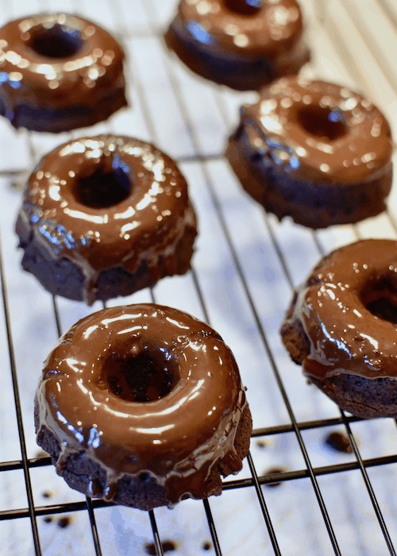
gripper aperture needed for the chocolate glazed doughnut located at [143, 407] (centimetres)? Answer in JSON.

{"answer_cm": 7.7}

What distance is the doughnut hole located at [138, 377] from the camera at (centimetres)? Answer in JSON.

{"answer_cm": 36.2}

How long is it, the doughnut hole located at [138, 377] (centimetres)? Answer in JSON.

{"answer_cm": 2.9}

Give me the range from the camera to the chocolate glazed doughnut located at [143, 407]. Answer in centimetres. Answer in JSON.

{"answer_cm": 33.0}

